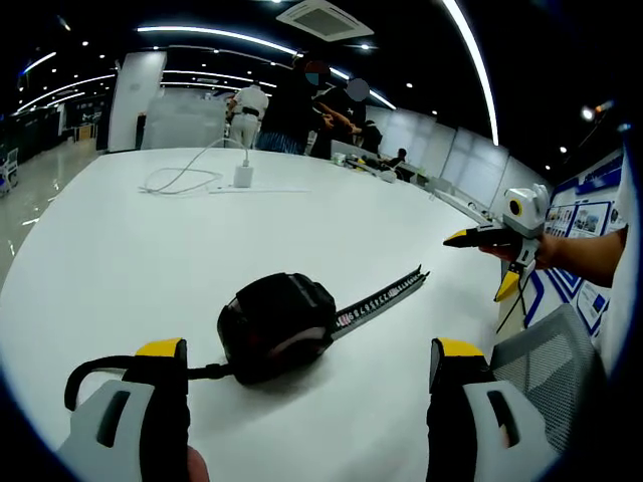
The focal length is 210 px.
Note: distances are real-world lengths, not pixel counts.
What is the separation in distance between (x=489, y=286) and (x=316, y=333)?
535 mm

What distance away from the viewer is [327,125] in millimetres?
1318

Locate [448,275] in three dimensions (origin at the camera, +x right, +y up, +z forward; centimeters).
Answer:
(28.9, -6.7, 39.4)

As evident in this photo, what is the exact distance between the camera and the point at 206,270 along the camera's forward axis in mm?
228

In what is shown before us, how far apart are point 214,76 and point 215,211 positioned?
6453mm

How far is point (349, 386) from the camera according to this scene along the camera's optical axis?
0.157m

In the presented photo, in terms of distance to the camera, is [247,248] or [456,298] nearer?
[247,248]

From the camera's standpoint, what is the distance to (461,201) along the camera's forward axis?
2998mm

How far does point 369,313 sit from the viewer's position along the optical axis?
0.235m

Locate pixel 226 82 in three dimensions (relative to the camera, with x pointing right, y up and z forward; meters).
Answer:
(-2.565, 4.669, 4.408)

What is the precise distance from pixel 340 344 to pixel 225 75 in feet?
21.461

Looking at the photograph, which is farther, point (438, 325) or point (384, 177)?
point (384, 177)

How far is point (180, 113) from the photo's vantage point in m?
0.736

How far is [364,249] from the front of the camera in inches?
15.08

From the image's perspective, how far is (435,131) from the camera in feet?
15.031

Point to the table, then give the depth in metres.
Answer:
(291,216), 0.418 metres

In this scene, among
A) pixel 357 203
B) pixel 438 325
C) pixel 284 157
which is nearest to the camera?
pixel 438 325

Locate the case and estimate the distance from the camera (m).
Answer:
(276,326), 0.109 m

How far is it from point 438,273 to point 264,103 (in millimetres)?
2864
